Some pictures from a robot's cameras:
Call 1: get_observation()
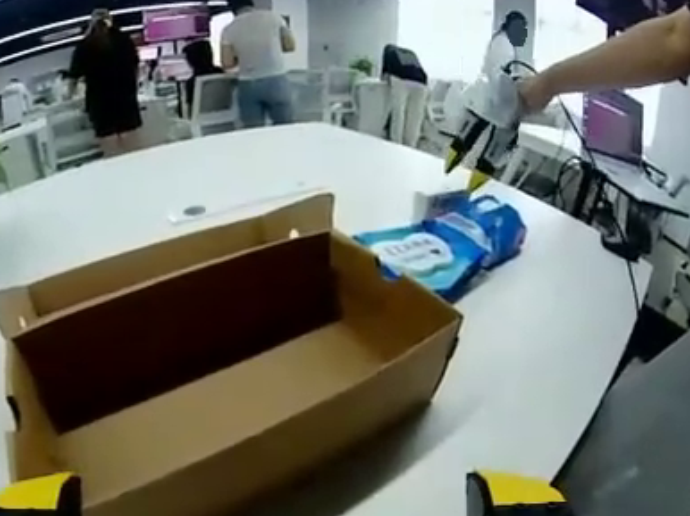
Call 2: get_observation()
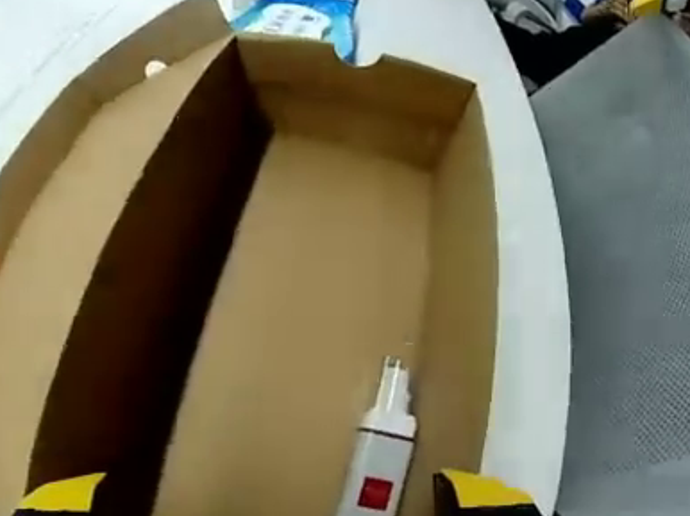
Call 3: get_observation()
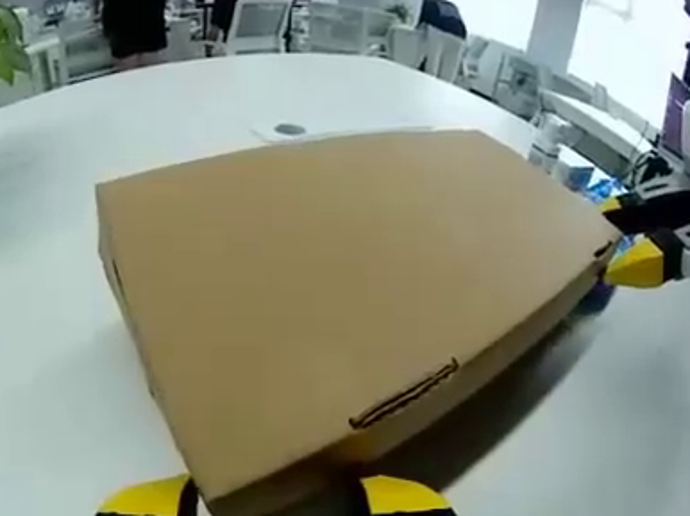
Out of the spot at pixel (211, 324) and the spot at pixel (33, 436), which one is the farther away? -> The spot at pixel (33, 436) is further.
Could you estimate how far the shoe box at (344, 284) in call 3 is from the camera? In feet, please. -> The depth is 0.4 feet.
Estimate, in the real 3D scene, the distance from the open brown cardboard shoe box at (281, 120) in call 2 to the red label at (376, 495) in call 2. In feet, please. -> About 0.8 feet apart.
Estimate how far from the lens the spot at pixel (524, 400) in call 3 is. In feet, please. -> Somewhere near 0.7 feet.
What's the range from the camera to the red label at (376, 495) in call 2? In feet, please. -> Somewhere near 0.5 feet.
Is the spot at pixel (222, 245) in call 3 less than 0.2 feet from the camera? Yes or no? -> no
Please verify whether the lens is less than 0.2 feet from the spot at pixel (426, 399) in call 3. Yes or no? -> no
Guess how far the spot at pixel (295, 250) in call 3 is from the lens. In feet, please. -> The spot at pixel (295, 250) in call 3 sits about 0.4 feet away.
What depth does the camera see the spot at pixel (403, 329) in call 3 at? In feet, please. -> Roughly 0.4 feet.
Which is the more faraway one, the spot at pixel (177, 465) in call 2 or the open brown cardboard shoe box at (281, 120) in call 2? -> The farther one is the open brown cardboard shoe box at (281, 120) in call 2.
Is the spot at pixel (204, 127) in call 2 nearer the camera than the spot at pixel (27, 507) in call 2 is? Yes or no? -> no
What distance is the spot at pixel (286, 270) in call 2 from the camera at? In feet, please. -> About 0.7 feet from the camera.
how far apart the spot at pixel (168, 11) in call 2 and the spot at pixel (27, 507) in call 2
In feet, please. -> 0.9 feet
